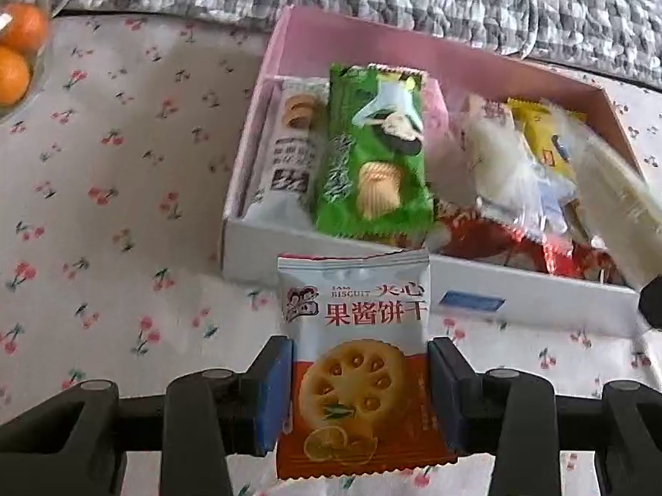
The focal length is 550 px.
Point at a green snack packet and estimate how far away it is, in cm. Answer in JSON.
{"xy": [374, 191], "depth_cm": 25.8}
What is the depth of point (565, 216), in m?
0.29
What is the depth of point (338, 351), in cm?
14.7
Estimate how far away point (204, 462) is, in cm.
7.2
